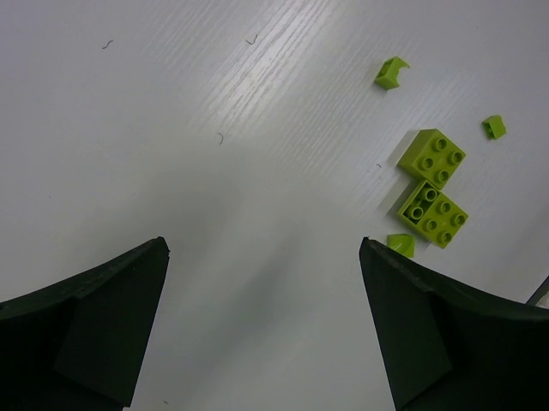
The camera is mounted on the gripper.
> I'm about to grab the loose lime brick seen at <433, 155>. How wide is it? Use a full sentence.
Measured across, the loose lime brick seen at <433, 155> comes to 1.4 inches.
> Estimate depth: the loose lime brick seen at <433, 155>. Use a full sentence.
Looking through the camera, the loose lime brick seen at <433, 155> is about 9.3 inches away.
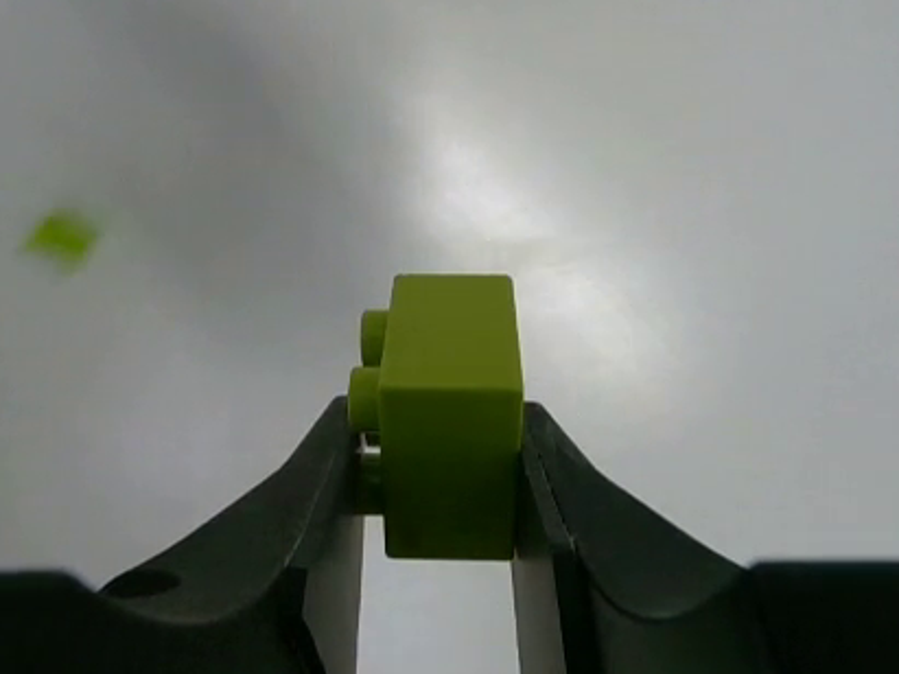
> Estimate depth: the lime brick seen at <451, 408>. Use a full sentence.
Looking through the camera, the lime brick seen at <451, 408> is about 4.5 inches away.
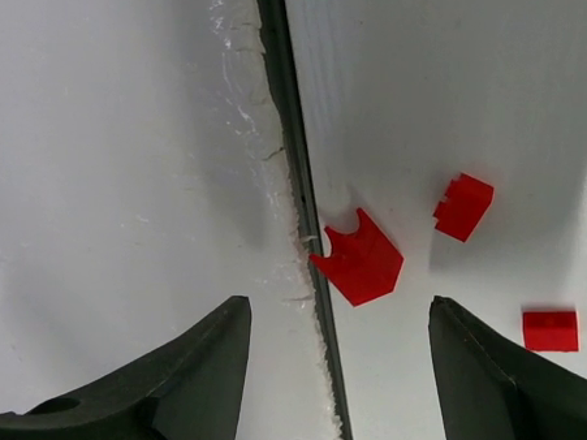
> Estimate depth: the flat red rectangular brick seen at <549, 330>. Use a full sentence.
Looking through the camera, the flat red rectangular brick seen at <549, 330> is about 6.1 inches away.
